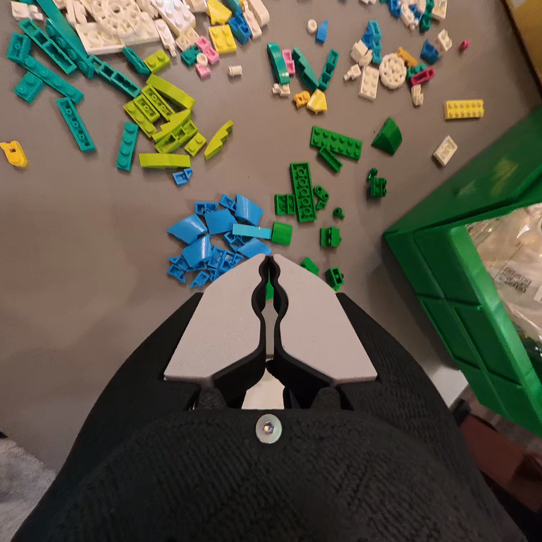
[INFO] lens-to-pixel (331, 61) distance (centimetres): 19
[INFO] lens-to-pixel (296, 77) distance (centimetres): 19
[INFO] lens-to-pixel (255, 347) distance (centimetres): 7
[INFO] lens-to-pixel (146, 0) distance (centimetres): 15
